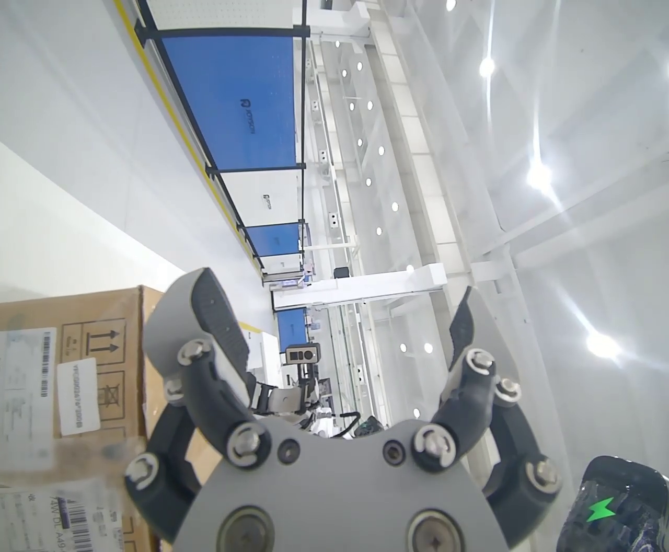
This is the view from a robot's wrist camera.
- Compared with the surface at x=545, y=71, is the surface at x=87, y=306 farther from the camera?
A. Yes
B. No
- B
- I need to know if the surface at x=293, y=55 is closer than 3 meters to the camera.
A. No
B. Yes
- B
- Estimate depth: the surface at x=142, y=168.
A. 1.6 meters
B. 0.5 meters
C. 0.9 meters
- A
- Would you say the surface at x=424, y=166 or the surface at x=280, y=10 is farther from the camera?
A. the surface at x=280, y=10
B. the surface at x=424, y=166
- B
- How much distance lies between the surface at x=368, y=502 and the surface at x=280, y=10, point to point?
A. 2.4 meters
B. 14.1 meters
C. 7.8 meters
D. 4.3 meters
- A
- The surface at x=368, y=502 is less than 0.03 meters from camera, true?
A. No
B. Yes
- A
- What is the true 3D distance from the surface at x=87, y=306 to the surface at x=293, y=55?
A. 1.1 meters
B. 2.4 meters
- B
